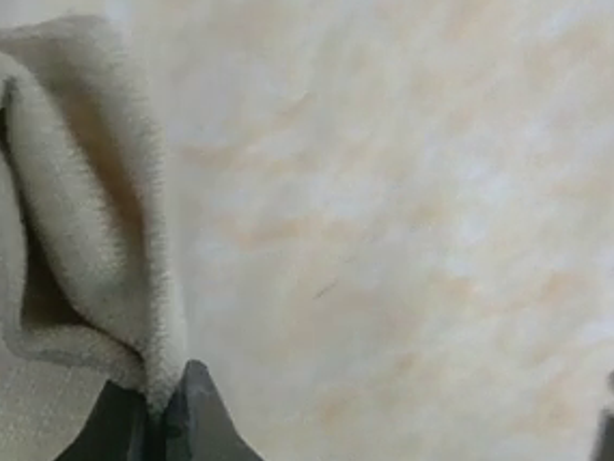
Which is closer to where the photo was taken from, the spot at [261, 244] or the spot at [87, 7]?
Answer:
the spot at [87, 7]
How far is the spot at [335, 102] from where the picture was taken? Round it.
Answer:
roughly 18 inches
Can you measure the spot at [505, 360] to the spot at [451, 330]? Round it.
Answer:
roughly 2 inches
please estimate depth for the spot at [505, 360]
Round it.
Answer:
roughly 22 inches
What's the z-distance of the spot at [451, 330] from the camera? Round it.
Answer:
roughly 20 inches
